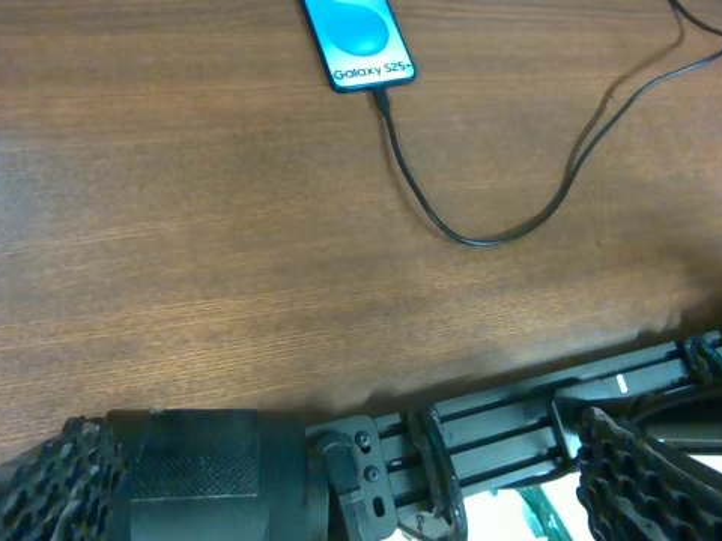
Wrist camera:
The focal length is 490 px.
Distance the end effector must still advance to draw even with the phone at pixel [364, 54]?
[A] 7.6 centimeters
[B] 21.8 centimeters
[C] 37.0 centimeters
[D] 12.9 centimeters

[C] 37.0 centimeters

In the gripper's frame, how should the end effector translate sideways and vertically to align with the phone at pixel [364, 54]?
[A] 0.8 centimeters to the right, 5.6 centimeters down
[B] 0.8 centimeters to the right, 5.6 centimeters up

[B] 0.8 centimeters to the right, 5.6 centimeters up

